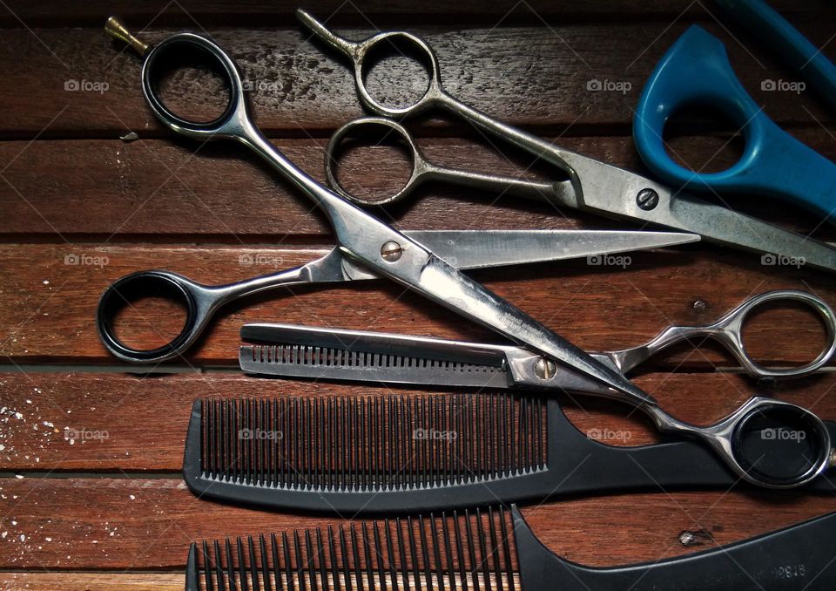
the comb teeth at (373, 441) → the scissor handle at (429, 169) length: 76 mm.
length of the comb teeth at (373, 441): 94 mm.
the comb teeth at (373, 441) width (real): 26 mm.
